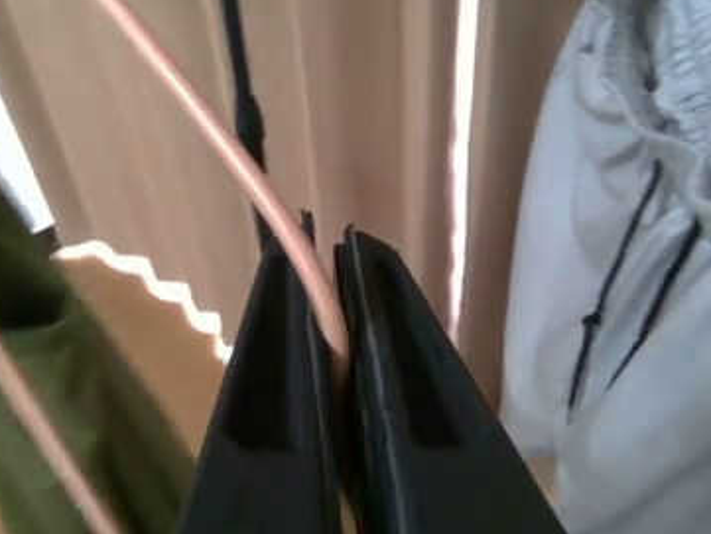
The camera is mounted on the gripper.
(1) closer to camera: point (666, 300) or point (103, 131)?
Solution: point (666, 300)
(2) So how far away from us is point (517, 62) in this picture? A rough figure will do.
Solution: 63 centimeters
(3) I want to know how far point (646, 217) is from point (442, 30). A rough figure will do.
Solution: 34 centimeters
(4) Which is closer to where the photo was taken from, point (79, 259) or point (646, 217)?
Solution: point (646, 217)
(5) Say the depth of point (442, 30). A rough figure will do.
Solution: 64 centimeters
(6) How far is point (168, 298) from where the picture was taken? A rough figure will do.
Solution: 157 centimeters
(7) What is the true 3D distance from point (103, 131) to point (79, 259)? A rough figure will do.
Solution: 68 centimeters
